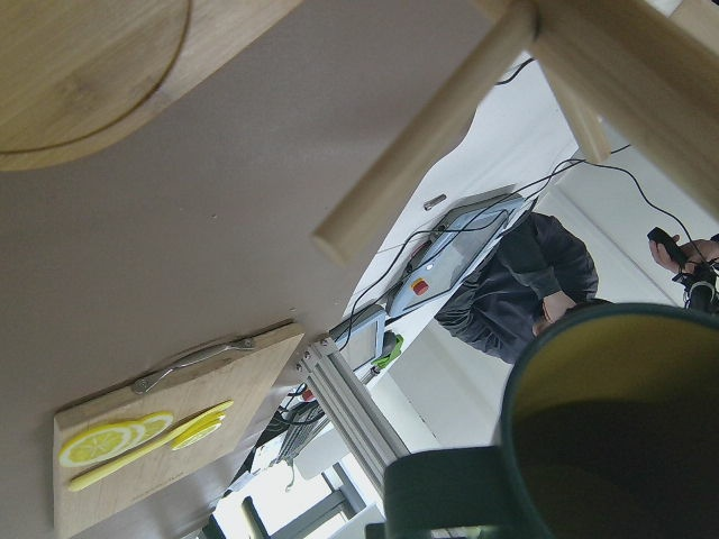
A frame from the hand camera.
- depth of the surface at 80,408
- 41.2 cm, roughly.
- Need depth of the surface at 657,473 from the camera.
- 15.7 cm from the camera.
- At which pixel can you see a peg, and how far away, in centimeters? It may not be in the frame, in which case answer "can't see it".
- 422,146, 11.1 cm
